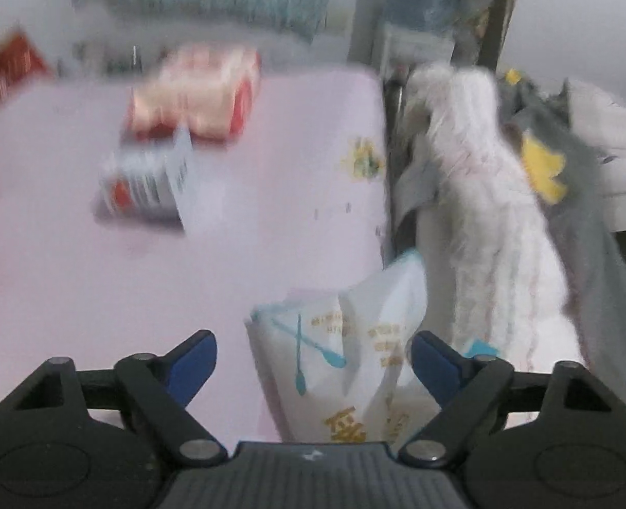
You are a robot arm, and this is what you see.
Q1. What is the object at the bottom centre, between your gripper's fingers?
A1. A white packet with printed spoons

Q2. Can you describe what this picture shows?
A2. Your black gripper with blue pads is over a white packet on a pale pink surface, with other packets further back and fabrics draped on the right.

Q3. what depth is the point near (487, 222) at
Roughly is fine. Use a full sentence.
A3. The range from the camera to the point near (487, 222) is 17 centimeters.

Q4. how far away is the surface at (337, 215) from the camera in this shot
Roughly is fine. Use a full sentence.
A4. In this image, the depth of the surface at (337, 215) is roughly 24 centimeters.

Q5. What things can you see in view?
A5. A white packet with printed spoons, a small white packet, a red and cream package, a pink surface, white and grey fabrics, and your gripper.

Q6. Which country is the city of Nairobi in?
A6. Kenya

